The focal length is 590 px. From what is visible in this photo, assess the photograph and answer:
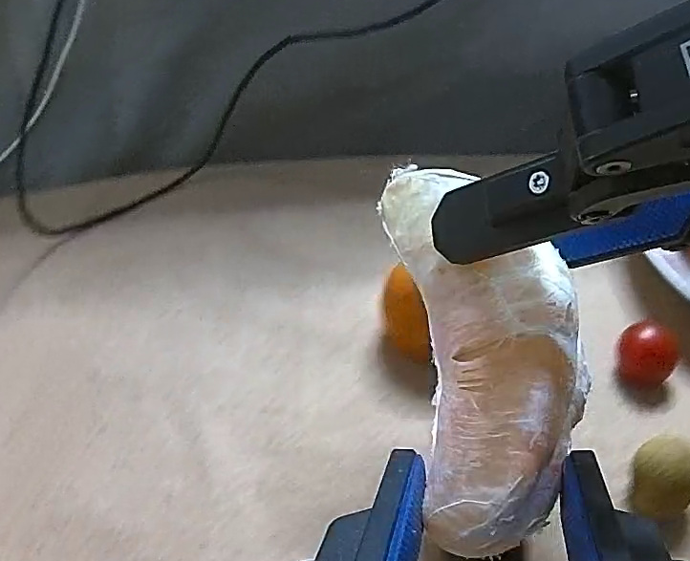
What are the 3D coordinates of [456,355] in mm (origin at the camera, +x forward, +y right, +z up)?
(135, 26, -17)

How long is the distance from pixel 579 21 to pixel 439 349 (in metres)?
0.240

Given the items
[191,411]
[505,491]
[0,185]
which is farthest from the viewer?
[0,185]

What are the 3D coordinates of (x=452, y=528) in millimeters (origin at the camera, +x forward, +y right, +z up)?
(113, 21, -51)

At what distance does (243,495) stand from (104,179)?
0.736 ft

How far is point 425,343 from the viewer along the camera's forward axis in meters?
0.208

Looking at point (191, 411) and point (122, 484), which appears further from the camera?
point (191, 411)

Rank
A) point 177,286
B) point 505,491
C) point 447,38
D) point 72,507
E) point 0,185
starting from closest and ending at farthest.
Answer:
point 505,491 < point 72,507 < point 177,286 < point 447,38 < point 0,185

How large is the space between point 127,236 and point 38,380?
0.092m

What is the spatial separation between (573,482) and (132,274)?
216 millimetres

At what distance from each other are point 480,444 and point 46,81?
297 millimetres

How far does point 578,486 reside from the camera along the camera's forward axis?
0.099 meters

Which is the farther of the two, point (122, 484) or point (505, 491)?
point (122, 484)

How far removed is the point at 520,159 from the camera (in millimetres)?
337

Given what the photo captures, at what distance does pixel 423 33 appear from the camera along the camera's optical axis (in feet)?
0.948

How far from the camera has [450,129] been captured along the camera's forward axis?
1.075 feet

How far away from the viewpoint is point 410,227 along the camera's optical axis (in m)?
0.158

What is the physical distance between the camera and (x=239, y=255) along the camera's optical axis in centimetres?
26.8

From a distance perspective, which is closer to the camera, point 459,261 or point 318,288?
point 459,261

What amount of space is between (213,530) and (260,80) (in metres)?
0.224

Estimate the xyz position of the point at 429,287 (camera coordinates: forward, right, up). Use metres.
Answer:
(0.147, 0.021, -0.002)

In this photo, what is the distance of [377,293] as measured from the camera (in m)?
0.248

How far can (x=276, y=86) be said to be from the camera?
0.995 feet
